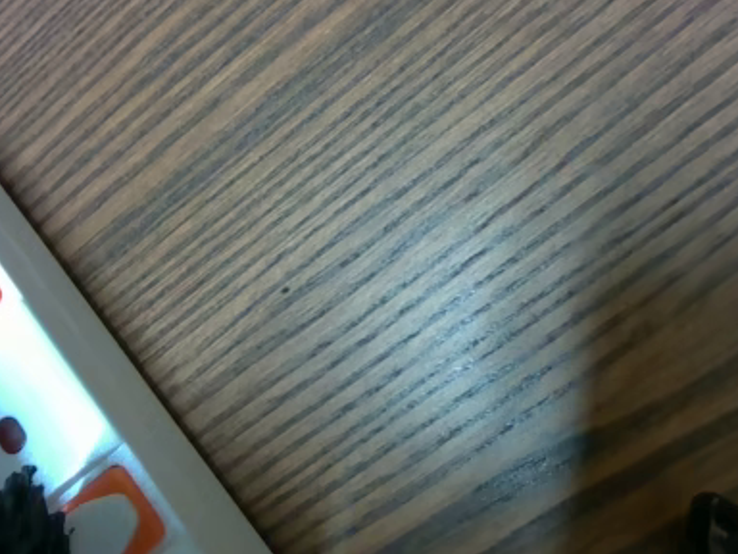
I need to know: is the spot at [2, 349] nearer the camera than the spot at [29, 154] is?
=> yes
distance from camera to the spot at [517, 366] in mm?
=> 108 millimeters
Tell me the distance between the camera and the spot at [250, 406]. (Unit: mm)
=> 122 millimeters
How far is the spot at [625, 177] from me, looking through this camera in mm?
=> 106 millimeters
